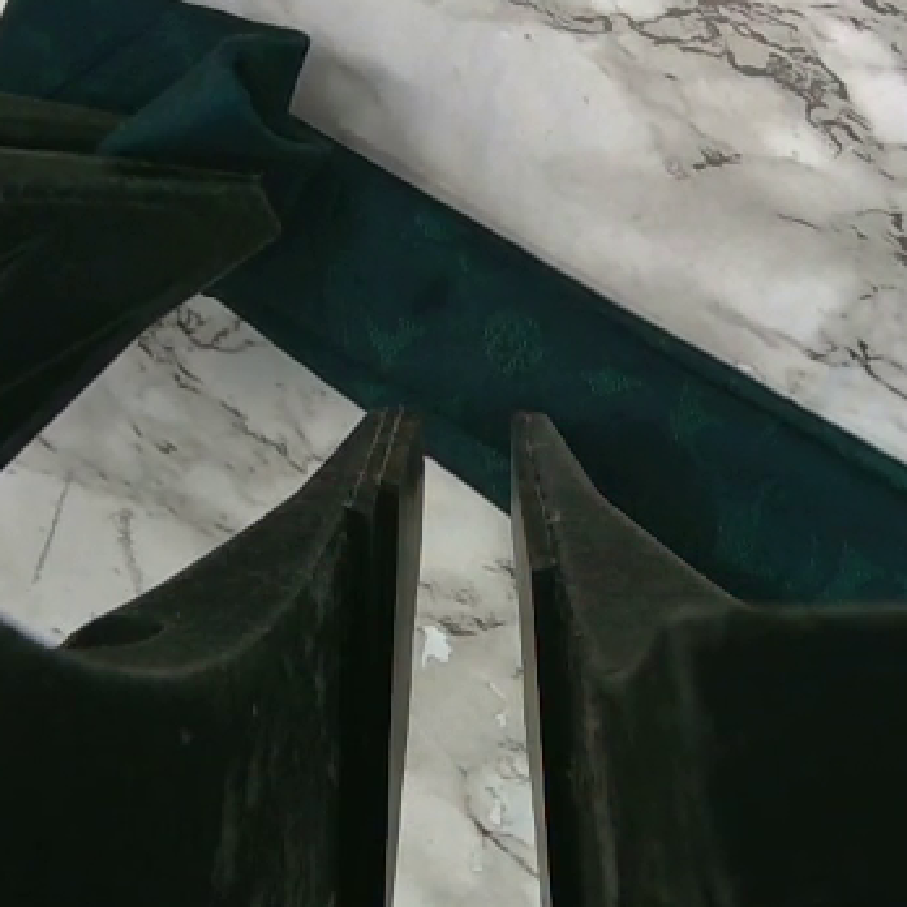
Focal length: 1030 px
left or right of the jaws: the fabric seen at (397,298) left
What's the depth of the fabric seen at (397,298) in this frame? 0.192 m
